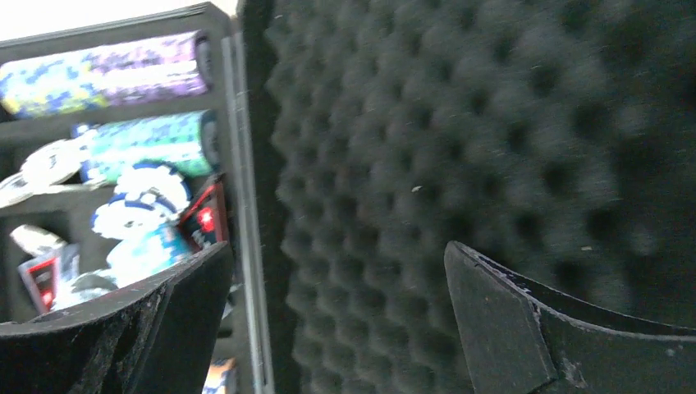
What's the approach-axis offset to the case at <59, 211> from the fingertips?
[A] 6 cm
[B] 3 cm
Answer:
A
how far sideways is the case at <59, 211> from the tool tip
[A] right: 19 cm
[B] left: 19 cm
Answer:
B
